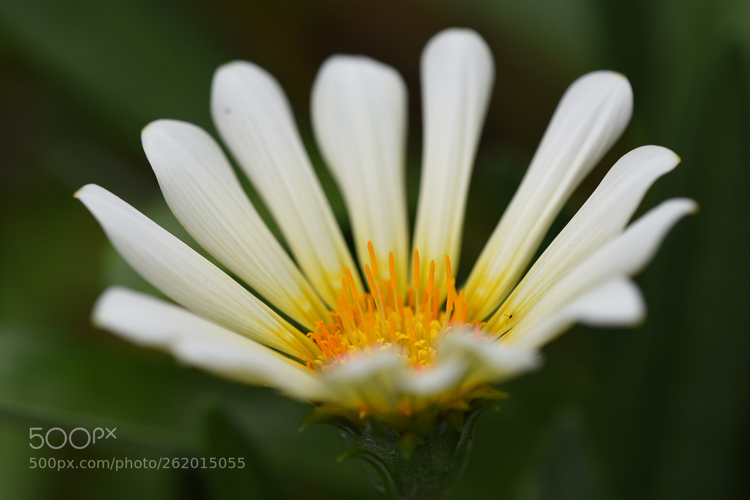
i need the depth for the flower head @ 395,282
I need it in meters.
approximately 0.115 meters
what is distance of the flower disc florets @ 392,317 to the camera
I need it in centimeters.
approximately 11.4 centimeters
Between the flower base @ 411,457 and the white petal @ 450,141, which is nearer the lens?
the flower base
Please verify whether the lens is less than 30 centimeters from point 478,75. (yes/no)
yes
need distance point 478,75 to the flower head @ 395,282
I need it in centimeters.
approximately 2.6 centimeters
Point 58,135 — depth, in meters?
approximately 0.172 meters
